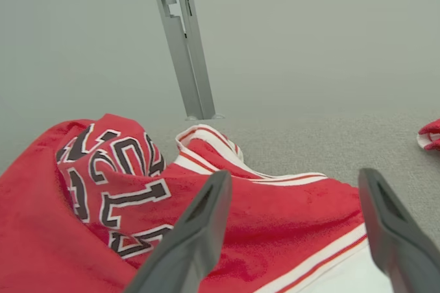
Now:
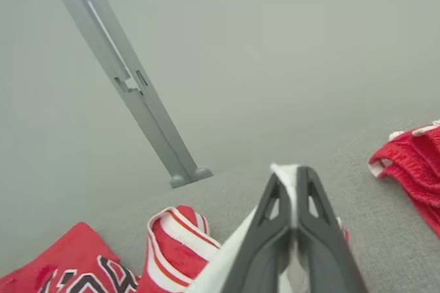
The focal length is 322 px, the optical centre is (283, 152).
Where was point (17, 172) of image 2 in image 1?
[32, 68]
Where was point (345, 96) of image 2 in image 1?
[379, 82]
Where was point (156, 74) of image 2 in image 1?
[202, 6]
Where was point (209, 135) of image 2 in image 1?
[236, 84]
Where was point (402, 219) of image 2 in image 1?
out of view
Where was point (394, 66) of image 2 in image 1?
[435, 66]
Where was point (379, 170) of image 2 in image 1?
[426, 142]
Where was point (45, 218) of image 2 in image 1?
[47, 122]
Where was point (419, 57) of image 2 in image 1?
out of view
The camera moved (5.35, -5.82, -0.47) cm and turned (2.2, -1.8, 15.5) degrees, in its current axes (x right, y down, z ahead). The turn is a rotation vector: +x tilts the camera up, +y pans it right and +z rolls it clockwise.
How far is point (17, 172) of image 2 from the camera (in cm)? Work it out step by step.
Same point in image 1: (32, 68)
Lens distortion: too large to triangulate
Depth by eye ≈ 76.6 cm
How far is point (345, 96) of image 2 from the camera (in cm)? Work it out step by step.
Same point in image 1: (379, 82)
Lens distortion: small
With the camera's turn undone = (379, 82) rotated by (-2.2, 1.8, -15.5) degrees = (368, 70)
Disparity in y = 70 - 96 = -26 px
Pixels from centre = 70 - 152 = -82 px
Depth = (focal length × move down - pixels from centre × move ahead) / disparity = (322 × (-5.82) - (-82) × (-0.47)) / (-26) = (-1874.04 - 38.54) / (-26) = -1912.58 / (-26) = 73.6 cm
